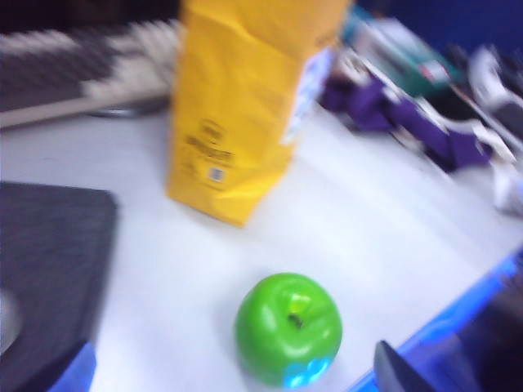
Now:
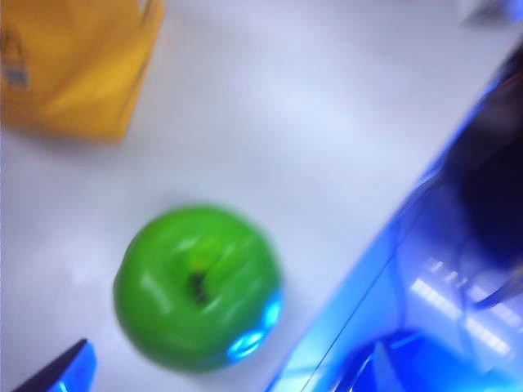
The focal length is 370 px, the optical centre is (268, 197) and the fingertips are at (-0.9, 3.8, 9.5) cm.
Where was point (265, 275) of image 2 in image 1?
[332, 329]
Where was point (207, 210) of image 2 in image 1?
[303, 278]
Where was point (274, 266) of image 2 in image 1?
[337, 327]
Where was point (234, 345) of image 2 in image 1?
[308, 365]
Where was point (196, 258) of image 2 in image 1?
[294, 305]
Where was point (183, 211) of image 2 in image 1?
[289, 275]
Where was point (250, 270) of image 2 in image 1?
[324, 323]
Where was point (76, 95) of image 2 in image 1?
[235, 192]
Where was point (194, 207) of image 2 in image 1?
[295, 275]
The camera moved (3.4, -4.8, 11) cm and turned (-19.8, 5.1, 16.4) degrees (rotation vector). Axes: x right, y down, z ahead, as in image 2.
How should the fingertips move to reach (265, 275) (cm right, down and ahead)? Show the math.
Match in image 1: (332, 329)
Lens distortion: small
Without the rotation = (332, 329) rotated by (19.8, -5.1, -16.4) degrees = (311, 180)
Shift in y = 180 − 275 = -95 px
Pixels from centre = 180 − 197 = -17 px
Depth = (focal length × move down − pixels from centre × move ahead) ÷ shift = (370 × (-4.8) − (-17) × 11) ÷ (-95) = (-1776 − (-187)) ÷ (-95) = -1589 ÷ (-95) = 16.7 cm
Right of the camera = (x − centre x) × depth ÷ focal length = (265 − 268) × 16.7 ÷ 370 = -0.1 cm
Down from the camera = (y − centre y) × depth ÷ focal length = (275 − 197) × 16.7 ÷ 370 = 3.5 cm
Offset = (right, down, depth) − fingertips = (-0.1, 3.5, 16.7) − (-0.9, 3.8, 9.5) = (0.8, -0.3, 7.2) cm
If I closed now, would that point be between the fingertips? no
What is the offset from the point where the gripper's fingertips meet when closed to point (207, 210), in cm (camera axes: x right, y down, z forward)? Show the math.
Match in image 1: (303, 278)
Lens distortion: small
Without the rotation = (303, 278) rotated by (19.8, -5.1, -16.4) degrees = (273, 142)
Shift in y = 142 − 210 = -68 px
Pixels from centre = 142 − 197 = -55 px
Depth = (focal length × move down − pixels from centre × move ahead) ÷ shift = (370 × (-4.8) − (-55) × 11) ÷ (-68) = (-1776 − (-605)) ÷ (-68) = -1171 ÷ (-68) = 17.2 cm
Right of the camera = (x − centre x) × depth ÷ focal length = (207 − 268) × 17.2 ÷ 370 = -2.8 cm
Down from the camera = (y − centre y) × depth ÷ focal length = (210 − 197) × 17.2 ÷ 370 = 0.6 cm
Offset = (right, down, depth) − fingertips = (-2.8, 0.6, 17.2) − (-0.9, 3.8, 9.5) = (-1.9, -3.2, 7.7) cm
If I closed now, would that point be between the fingertips? no
